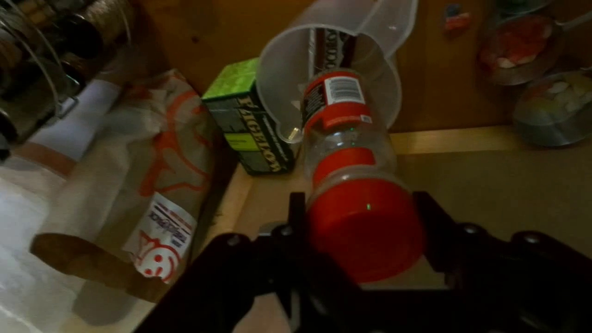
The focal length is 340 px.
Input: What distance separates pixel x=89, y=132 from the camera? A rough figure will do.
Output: Its depth is about 47 cm.
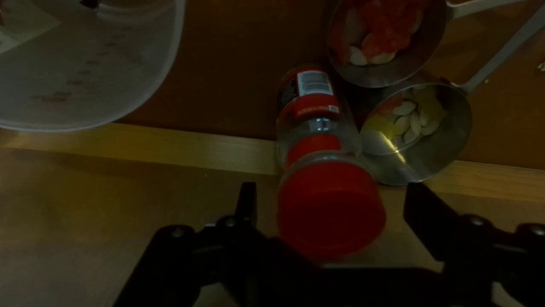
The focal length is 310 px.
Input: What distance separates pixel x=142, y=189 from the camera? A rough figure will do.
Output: Its depth is about 21 cm.
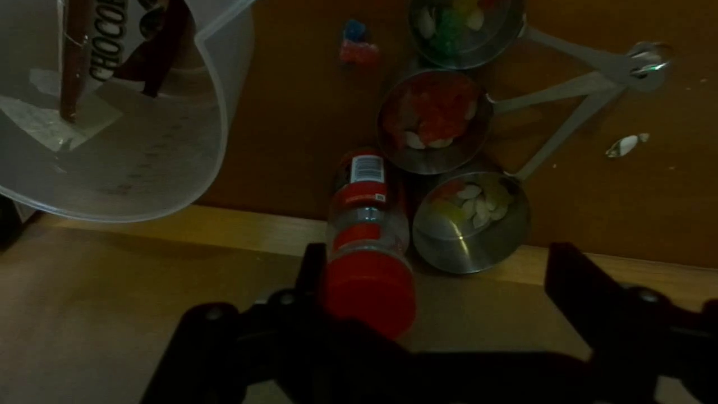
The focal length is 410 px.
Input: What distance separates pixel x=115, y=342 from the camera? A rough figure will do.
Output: Its depth is about 23 cm.
